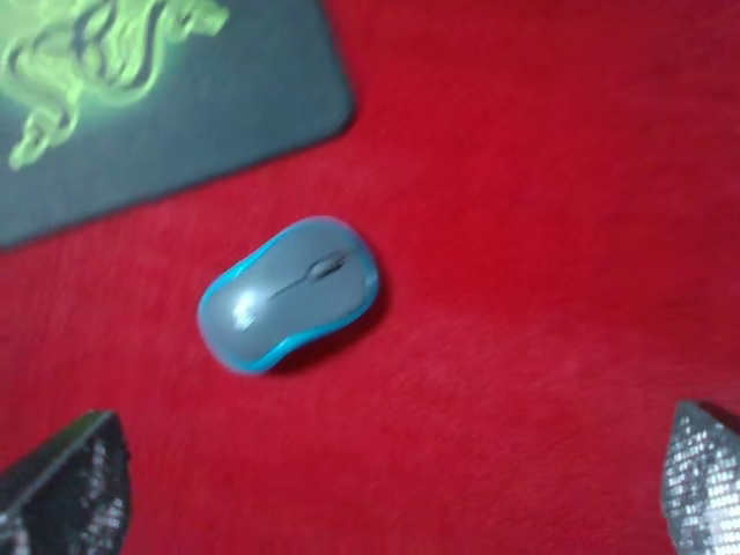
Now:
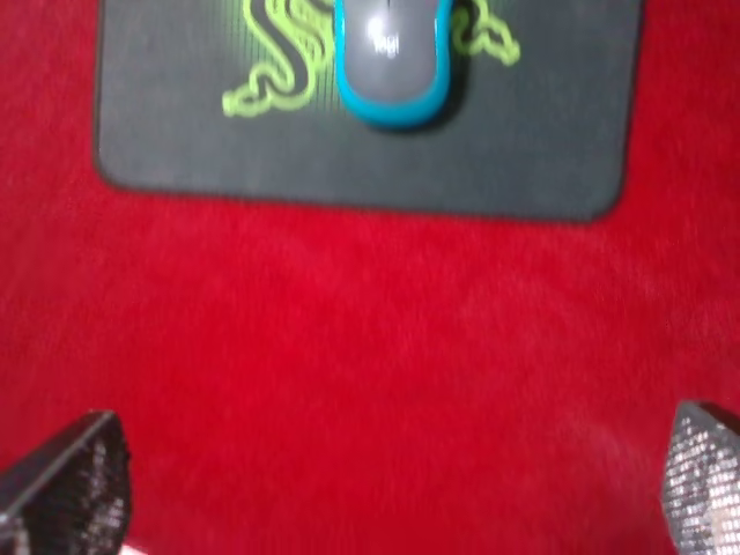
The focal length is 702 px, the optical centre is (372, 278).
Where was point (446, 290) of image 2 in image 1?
[251, 241]
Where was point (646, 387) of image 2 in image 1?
[451, 253]
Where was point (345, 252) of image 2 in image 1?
[155, 244]
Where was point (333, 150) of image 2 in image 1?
[111, 161]
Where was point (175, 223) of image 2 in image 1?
[8, 279]
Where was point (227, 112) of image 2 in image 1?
[14, 167]
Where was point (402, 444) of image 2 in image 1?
[266, 395]
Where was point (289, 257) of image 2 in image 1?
[110, 268]
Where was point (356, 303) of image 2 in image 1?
[180, 284]
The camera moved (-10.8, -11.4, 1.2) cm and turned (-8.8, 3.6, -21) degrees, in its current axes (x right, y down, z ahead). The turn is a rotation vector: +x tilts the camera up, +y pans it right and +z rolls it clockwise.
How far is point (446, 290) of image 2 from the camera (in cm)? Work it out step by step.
In image 1: (251, 241)
Lens distortion: small
Corrected for the turn = (251, 241) rotated by (8.8, -3.6, 21) degrees = (245, 81)
Shift in y = 81 - 290 = -209 px
Pixels from centre = 81 - 278 = -197 px
Depth = (focal length * move down - pixels from centre * move ahead) / shift = (702 * (-11.4) - (-197) * 1.2) / (-209) = (-8002.8 - (-236.4)) / (-209) = -7766.4 / (-209) = 37.2 cm
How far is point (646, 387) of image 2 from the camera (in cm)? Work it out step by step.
In image 1: (451, 253)
Lens distortion: small
Corrected for the turn = (451, 253) rotated by (8.8, -3.6, 21) degrees = (432, 169)
Shift in y = 169 - 387 = -218 px
Pixels from centre = 169 - 278 = -109 px
Depth = (focal length * move down - pixels from centre * move ahead) / shift = (702 * (-11.4) - (-109) * 1.2) / (-218) = (-8002.8 - (-130.8)) / (-218) = -7872 / (-218) = 36.1 cm
